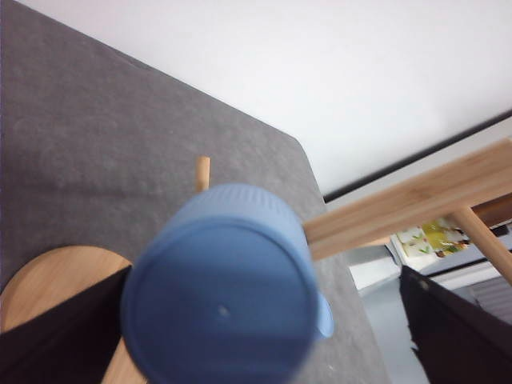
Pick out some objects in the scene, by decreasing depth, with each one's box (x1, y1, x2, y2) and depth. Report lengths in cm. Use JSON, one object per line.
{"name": "round wooden board", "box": [0, 246, 146, 384], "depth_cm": 30.6}
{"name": "wooden rack", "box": [303, 138, 512, 284], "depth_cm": 17.3}

